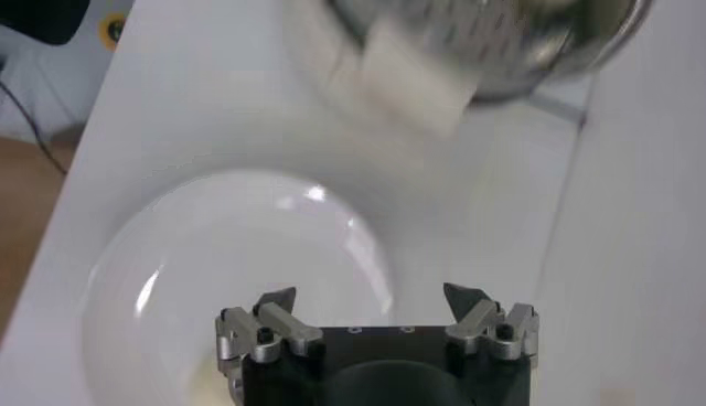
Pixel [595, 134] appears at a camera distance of 0.531 m.
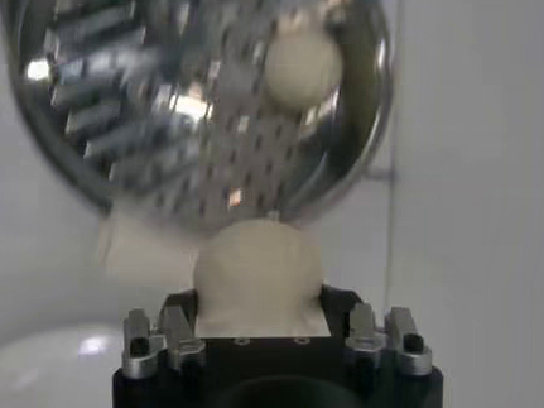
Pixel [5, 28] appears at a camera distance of 0.281 m.
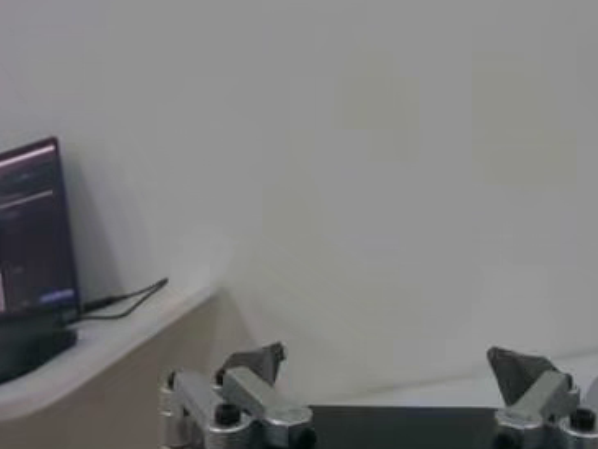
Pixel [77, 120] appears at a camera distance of 0.813 m.
